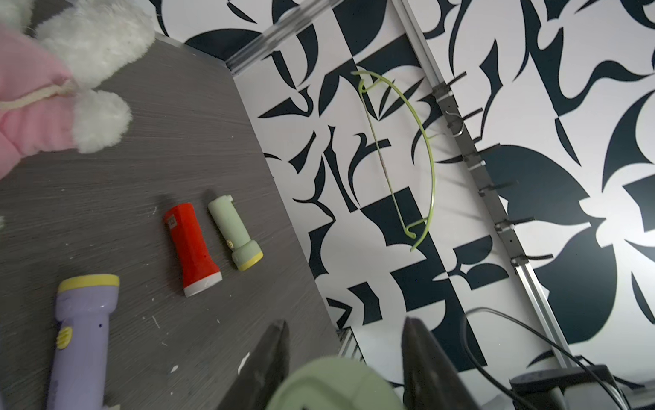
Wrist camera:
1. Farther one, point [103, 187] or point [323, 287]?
point [323, 287]
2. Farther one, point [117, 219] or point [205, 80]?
point [205, 80]
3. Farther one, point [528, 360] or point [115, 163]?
point [528, 360]
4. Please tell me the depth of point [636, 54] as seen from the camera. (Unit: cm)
50.3 cm
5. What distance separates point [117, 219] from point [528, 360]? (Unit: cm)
83.2 cm
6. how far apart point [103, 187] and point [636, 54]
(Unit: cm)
92.9 cm
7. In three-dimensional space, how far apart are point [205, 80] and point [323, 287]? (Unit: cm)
56.9 cm
